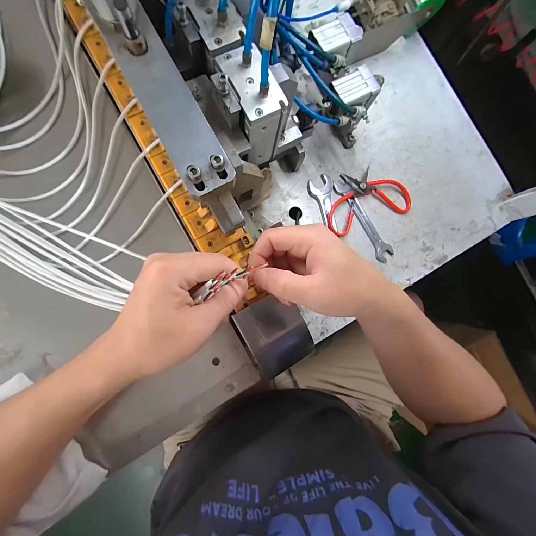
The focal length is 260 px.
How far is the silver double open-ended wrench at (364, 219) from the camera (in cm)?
42.9
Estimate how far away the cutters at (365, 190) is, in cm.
43.1
